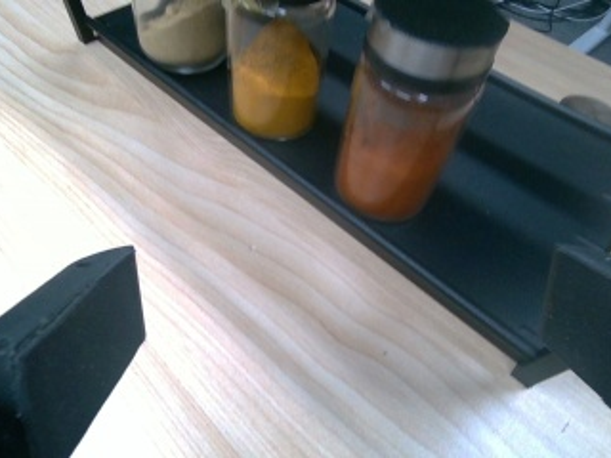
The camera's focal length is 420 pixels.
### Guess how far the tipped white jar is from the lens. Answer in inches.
Not found.

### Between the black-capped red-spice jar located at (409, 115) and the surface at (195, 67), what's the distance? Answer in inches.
About 7.1 in.

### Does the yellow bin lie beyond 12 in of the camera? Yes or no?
Not in this picture.

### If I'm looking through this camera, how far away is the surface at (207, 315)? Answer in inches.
About 8.4 in.

